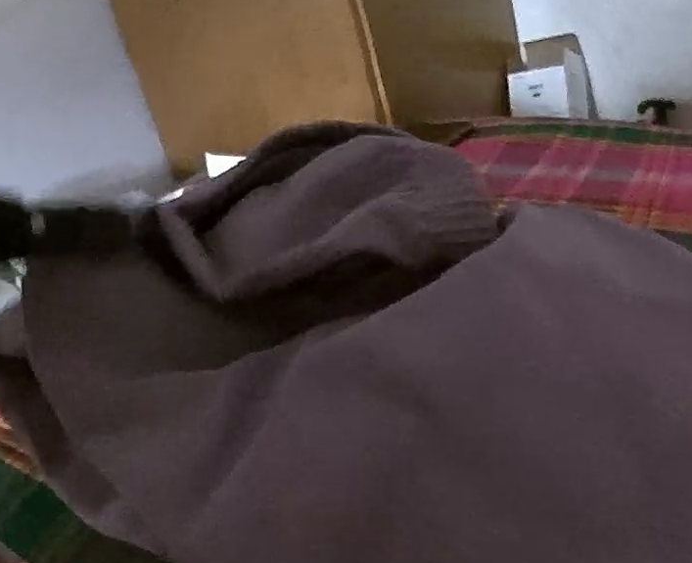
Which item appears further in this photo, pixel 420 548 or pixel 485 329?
pixel 485 329

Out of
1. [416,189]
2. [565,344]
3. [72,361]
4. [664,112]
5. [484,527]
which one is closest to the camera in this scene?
[484,527]

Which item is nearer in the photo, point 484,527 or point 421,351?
point 484,527

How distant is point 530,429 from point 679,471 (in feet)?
0.133

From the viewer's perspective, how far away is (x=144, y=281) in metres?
0.216

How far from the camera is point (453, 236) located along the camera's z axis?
0.218m

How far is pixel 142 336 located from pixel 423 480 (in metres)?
0.115

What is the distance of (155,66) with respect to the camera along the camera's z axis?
149.3cm

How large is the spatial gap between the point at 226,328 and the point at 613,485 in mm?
142

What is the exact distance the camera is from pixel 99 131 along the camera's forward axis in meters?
1.552

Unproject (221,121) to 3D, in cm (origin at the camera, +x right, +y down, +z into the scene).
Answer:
(-30.2, -40.3, 144.1)

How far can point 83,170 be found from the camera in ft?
5.019

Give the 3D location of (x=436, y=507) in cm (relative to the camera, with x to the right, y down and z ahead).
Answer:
(2.2, 5.5, 14.1)

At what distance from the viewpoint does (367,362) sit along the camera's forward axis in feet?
0.573

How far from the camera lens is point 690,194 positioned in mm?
353

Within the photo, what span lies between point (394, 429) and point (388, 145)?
0.133m

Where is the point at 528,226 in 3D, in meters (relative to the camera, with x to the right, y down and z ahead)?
(0.064, -0.021, 0.210)

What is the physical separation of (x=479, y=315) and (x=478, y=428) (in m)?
0.039

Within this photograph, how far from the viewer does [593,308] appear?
171 millimetres

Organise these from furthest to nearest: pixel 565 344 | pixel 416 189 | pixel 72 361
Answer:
pixel 416 189
pixel 72 361
pixel 565 344

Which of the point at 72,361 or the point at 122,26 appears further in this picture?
the point at 122,26

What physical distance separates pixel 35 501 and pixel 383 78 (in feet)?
3.298

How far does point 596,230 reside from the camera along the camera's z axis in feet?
0.676
